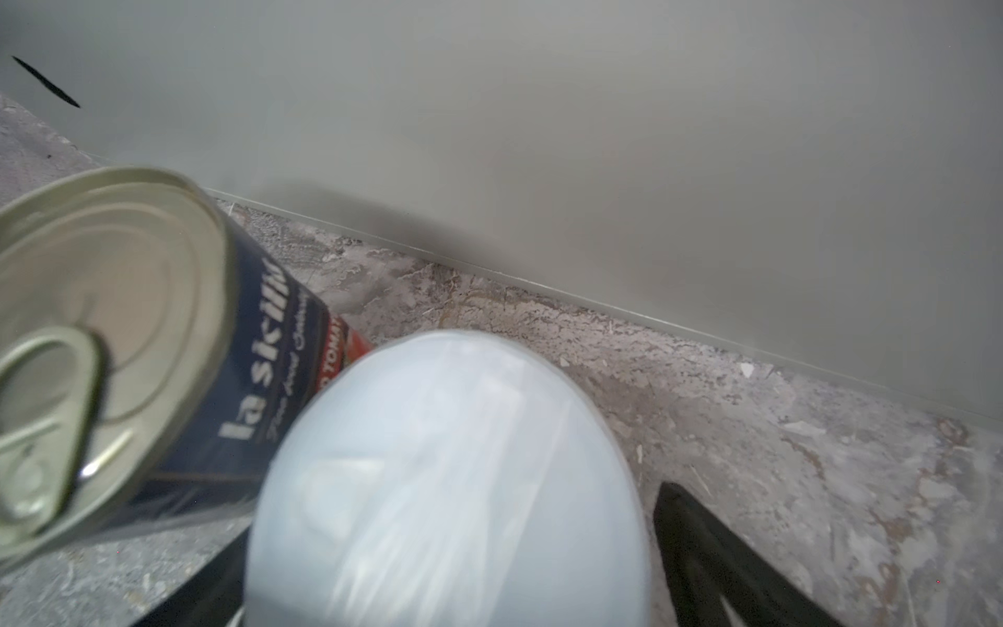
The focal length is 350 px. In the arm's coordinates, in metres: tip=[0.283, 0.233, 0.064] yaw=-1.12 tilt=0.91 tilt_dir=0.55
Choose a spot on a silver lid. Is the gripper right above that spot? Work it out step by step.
Silver lid: pixel (116, 275)
Where the gripper would land: (472, 506)
Error right in the image: about -0.064 m
Error up in the image: about 0.041 m
Image right, in the arm's axes = (cos(yaw), sin(yaw)) = (cos(-1.12), sin(-1.12)) = (0.436, -0.900)
Image up, in the arm's axes = (-sin(yaw), cos(yaw)) = (0.900, 0.436)
Move = error right * image right + error up * image up = -0.064 * (0.436, -0.900) + 0.041 * (0.900, 0.436) = (0.009, 0.075) m
Goal = tip + move = (0.283, 0.233) + (0.009, 0.075) = (0.292, 0.308) m
Length of the move = sqrt(0.009^2 + 0.075^2) = 0.076 m
Lined up (within 0.02 m)? 0.076 >= 0.02, so no
